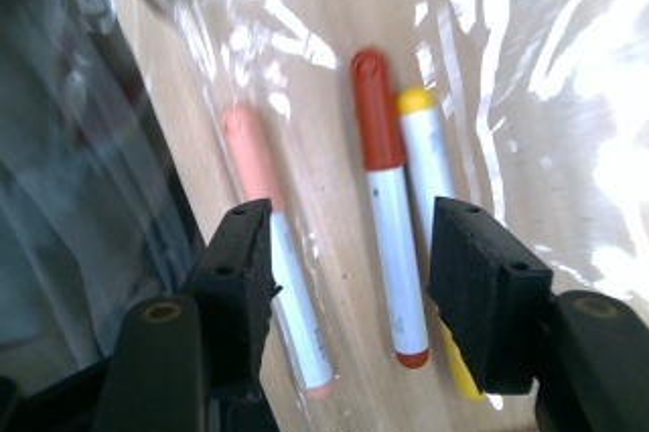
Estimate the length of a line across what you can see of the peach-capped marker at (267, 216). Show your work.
Real size ≈ 13.5 cm
Edge pixels: (236, 107), (320, 397)
Apparent size = √((320 - 236)² + (397 - 107)²) = 302 px
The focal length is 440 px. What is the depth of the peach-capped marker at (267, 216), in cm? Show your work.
Depth = focal length × real size / apparent size = 440 × 13.5 / 302 = 19.7 cm
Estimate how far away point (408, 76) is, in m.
0.181
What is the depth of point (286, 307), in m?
0.193
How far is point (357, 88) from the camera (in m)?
0.173
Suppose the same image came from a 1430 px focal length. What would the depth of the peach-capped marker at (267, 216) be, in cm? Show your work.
Depth = focal length × real size / apparent size = 1430 × 13.5 / 302 = 63.9 cm
